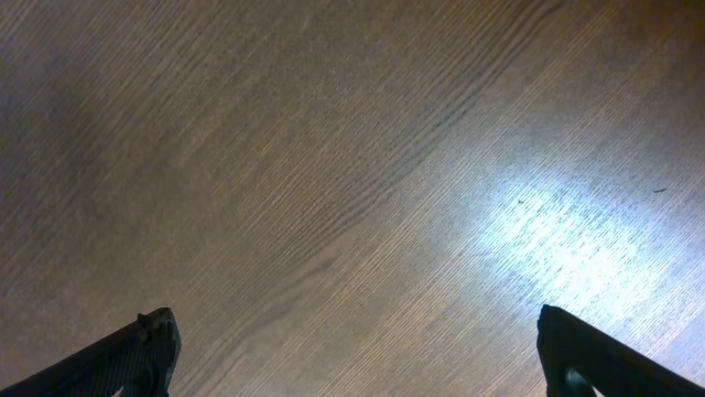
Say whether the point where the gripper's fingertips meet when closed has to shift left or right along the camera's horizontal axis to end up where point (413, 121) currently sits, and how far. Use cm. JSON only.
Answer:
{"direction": "right", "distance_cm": 4.9}

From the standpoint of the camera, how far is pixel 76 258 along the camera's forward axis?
267mm

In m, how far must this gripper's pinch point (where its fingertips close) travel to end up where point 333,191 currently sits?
0.19

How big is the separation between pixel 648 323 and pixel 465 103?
258mm

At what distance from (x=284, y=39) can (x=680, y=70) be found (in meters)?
0.31

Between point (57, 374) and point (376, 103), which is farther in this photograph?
point (376, 103)

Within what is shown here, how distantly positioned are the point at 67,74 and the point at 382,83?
224mm

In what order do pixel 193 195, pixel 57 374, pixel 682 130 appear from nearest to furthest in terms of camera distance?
1. pixel 57 374
2. pixel 193 195
3. pixel 682 130

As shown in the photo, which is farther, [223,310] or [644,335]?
[644,335]

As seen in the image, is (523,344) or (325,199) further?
(523,344)

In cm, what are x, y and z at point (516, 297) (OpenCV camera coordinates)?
(14.1, 8.4, 30.0)

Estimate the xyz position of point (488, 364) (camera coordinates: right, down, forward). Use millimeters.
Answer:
(121, 145, 307)

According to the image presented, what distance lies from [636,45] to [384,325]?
29.9 cm

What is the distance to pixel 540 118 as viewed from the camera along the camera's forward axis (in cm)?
28.1

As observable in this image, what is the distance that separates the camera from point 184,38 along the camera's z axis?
25.2 centimetres

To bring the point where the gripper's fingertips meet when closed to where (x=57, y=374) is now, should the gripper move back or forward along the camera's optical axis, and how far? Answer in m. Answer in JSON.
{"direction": "back", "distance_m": 0.033}

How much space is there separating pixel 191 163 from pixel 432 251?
0.20 meters

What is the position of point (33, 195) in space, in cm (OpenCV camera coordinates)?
(-23.1, -0.1, 25.9)

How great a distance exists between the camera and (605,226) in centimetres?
29.8

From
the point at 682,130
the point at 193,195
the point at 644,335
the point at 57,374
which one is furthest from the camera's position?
the point at 644,335

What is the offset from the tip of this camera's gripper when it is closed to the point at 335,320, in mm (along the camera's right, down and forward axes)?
(-11, 65, 196)

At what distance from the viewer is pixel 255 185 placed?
27.1cm

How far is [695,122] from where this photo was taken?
0.29 meters

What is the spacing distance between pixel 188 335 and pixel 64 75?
0.695ft

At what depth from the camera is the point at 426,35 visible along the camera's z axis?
265 mm

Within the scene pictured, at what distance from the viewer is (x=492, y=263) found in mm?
294

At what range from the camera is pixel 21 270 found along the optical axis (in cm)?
26.6
